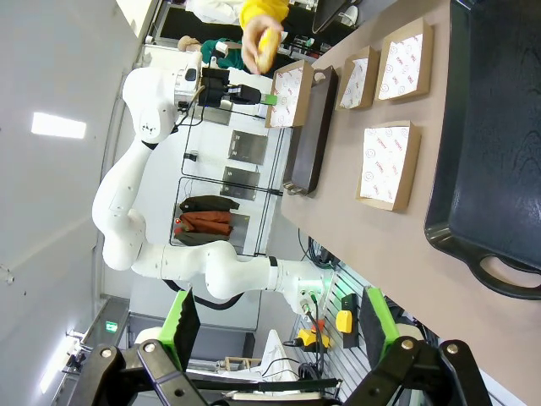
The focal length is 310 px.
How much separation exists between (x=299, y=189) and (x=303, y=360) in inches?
22.25

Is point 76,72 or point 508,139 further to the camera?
point 76,72

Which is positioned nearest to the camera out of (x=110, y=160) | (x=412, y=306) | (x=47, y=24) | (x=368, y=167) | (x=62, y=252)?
(x=412, y=306)

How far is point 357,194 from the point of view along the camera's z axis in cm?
56.9

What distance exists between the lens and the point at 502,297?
10.11 inches

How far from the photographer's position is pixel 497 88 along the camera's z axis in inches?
11.12

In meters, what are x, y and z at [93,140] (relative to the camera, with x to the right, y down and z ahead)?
(-2.139, -0.834, 3.194)

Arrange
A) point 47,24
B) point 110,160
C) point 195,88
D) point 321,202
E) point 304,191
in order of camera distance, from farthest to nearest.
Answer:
point 110,160 > point 47,24 > point 304,191 > point 321,202 > point 195,88

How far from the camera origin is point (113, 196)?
67.8 cm

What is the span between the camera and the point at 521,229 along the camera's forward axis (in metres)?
0.243

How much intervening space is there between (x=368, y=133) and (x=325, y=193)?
0.886 feet

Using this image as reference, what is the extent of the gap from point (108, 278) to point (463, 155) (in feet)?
15.549

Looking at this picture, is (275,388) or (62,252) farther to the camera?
(62,252)

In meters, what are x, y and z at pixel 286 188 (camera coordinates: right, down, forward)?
(0.052, -0.076, 1.060)

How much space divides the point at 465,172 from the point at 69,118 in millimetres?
3285

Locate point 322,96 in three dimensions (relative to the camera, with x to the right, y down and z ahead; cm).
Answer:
(16.0, -35.3, 90.3)

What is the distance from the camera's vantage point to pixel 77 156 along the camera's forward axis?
286.9 centimetres

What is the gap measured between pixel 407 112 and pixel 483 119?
0.188m

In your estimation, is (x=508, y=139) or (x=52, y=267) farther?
(x=52, y=267)

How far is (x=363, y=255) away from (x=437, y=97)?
1.035ft

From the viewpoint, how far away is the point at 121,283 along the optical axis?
13.534 feet

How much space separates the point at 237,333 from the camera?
458.2 cm

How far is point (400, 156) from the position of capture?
0.459 meters
